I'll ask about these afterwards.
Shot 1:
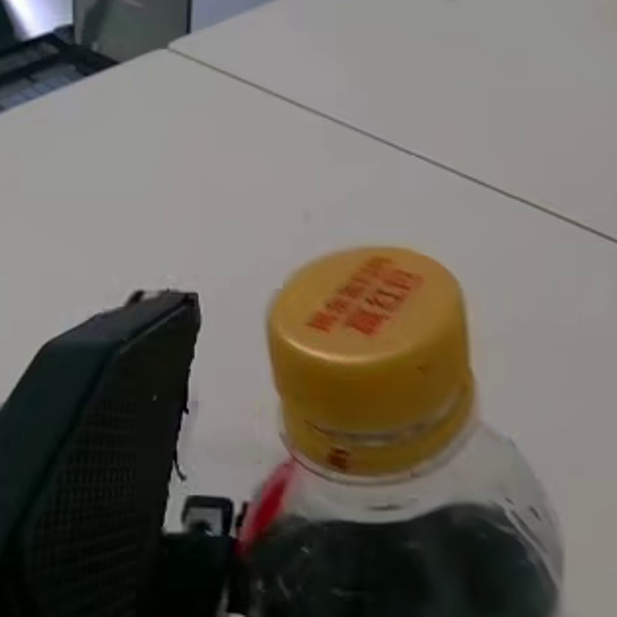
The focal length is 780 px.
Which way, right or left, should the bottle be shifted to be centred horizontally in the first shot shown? left
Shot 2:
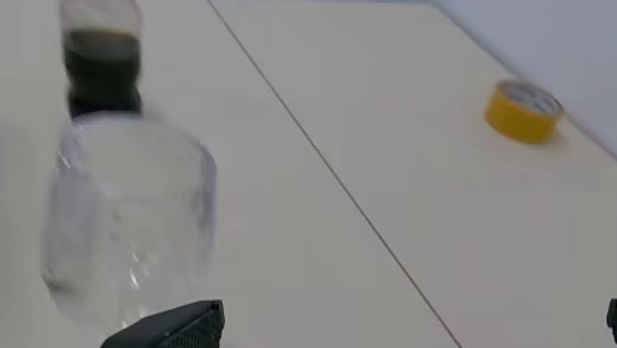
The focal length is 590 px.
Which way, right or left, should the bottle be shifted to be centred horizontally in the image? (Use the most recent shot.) right
